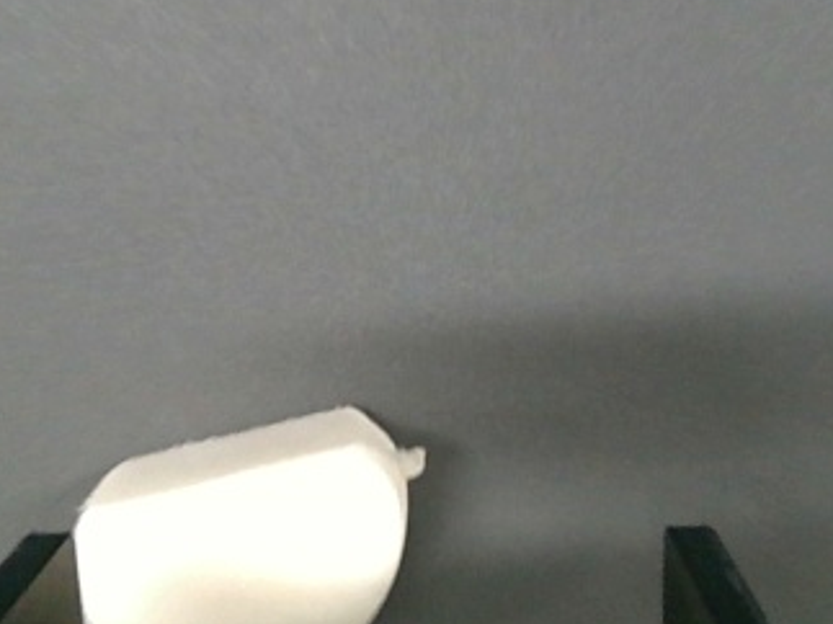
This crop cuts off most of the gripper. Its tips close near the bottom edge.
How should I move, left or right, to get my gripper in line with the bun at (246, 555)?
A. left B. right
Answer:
A.
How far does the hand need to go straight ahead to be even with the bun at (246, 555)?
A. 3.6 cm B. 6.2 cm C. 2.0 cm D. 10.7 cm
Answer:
C.
